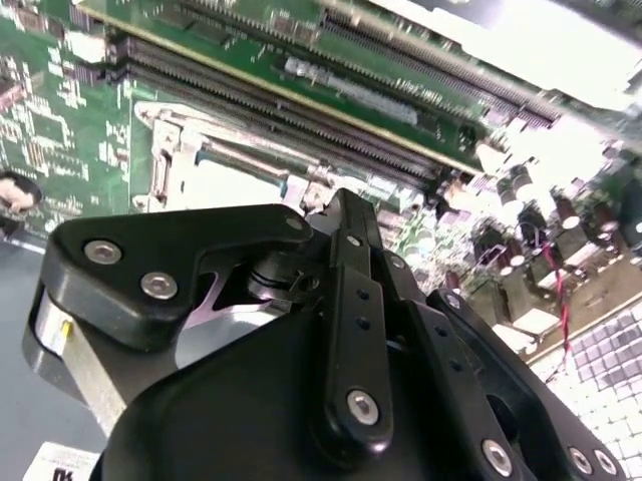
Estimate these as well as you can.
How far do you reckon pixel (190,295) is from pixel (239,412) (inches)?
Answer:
1.0 in
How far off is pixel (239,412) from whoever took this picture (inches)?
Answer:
2.4 in
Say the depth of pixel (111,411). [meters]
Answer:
0.065 m
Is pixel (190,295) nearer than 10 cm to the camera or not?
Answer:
yes
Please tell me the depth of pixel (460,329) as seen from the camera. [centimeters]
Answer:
10.8 cm
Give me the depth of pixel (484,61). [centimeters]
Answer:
7.1 cm
